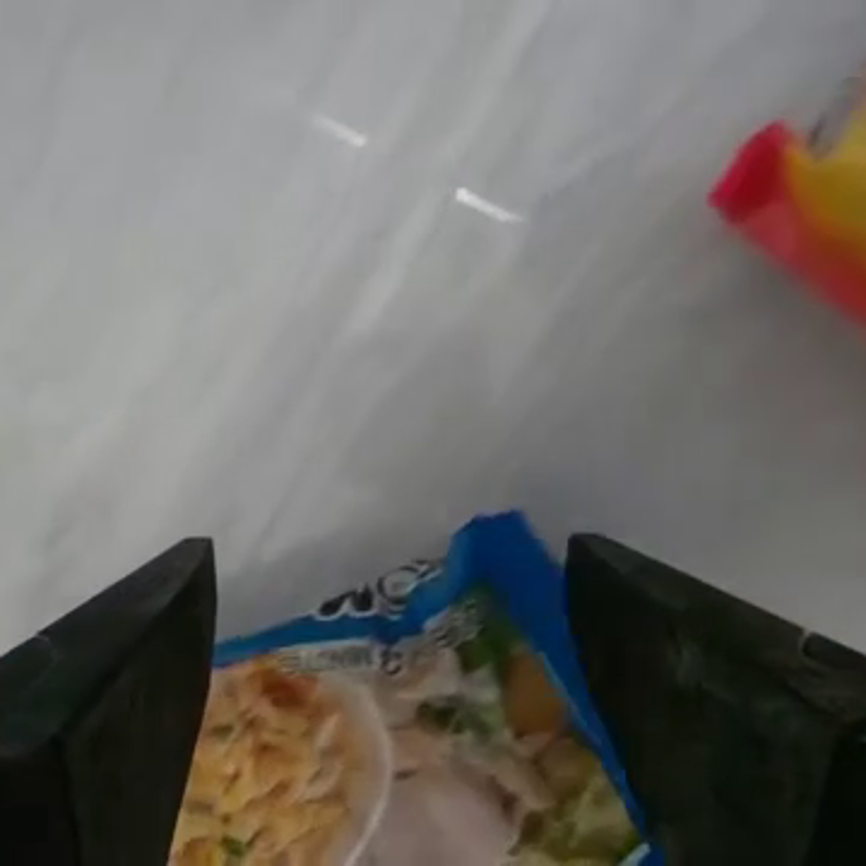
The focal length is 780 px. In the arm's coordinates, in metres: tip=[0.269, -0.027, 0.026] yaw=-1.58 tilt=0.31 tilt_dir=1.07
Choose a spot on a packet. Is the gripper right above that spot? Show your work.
Packet: pixel (484, 566)
Where the gripper would land: (432, 505)
Error right in the image: about 0.011 m
Error up in the image: about -0.003 m
Image right, in the arm's axes = (cos(yaw), sin(yaw)) = (cos(-1.58), sin(-1.58)) = (-0.009, -1.000)
Image up, in the arm's axes = (-sin(yaw), cos(yaw)) = (1.000, -0.009)
Move = error right * image right + error up * image up = 0.011 * (-0.009, -1.000) + (-0.003) * (1.000, -0.009) = (-0.003, -0.011) m
New position = tip + move = (0.269, -0.027) + (-0.003, -0.011) = (0.266, -0.038) m
Distance to move = sqrt((-0.003)^2 + (-0.011)^2) = 0.011 m
Lined up (within 0.02 m)? 0.011 < 0.02, so yes
